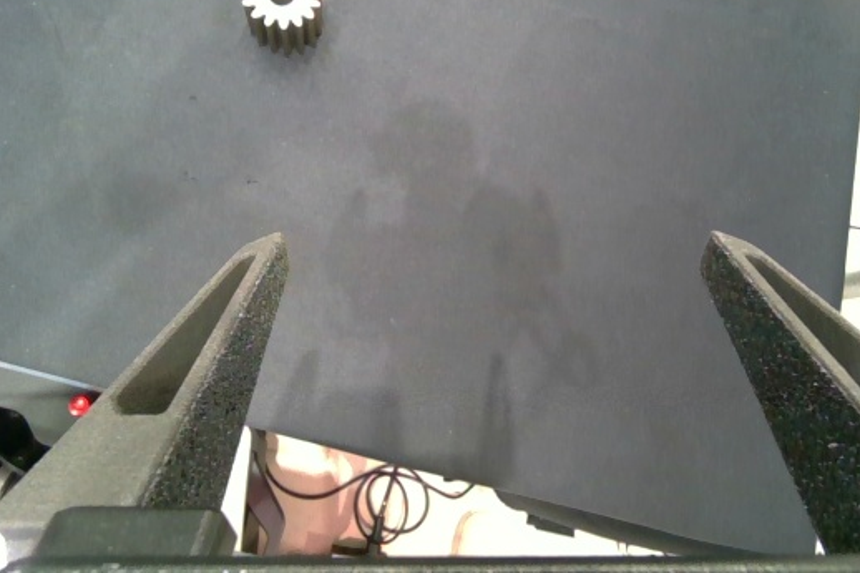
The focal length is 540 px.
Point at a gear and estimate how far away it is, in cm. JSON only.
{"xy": [284, 24], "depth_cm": 29.2}
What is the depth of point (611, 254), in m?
0.333
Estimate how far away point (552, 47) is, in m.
0.349
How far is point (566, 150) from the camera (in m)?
0.339
